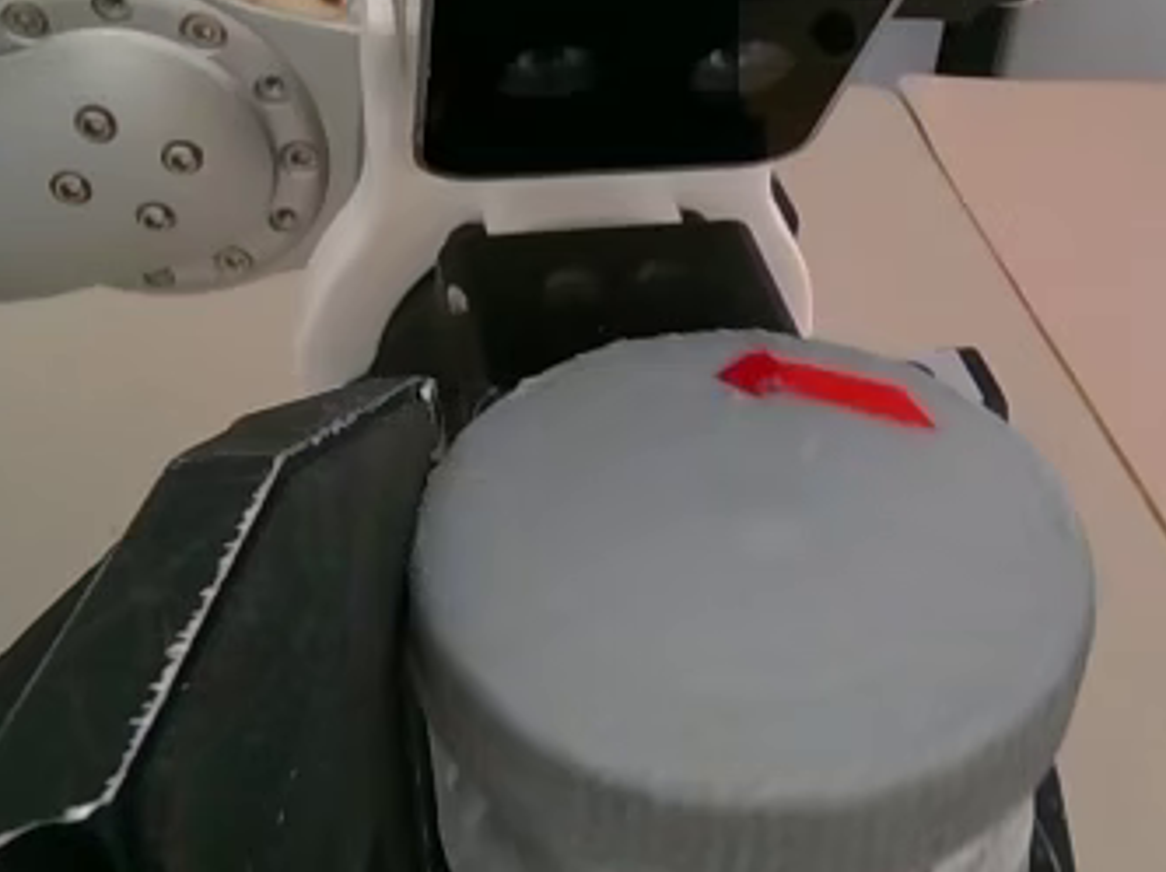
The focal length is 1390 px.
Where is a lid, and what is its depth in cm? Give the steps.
Pixel: (758, 597)
Endpoints: (418, 614), (1090, 614)
Apparent size = 1090 - 418 = 672 px
True size ≈ 4.3 cm
Distance from the camera = focal length · true size / apparent size = 1390 · 4.3 / 672 = 8.9 cm
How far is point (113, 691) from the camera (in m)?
0.061
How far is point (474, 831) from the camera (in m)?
0.088
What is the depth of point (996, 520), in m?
0.095
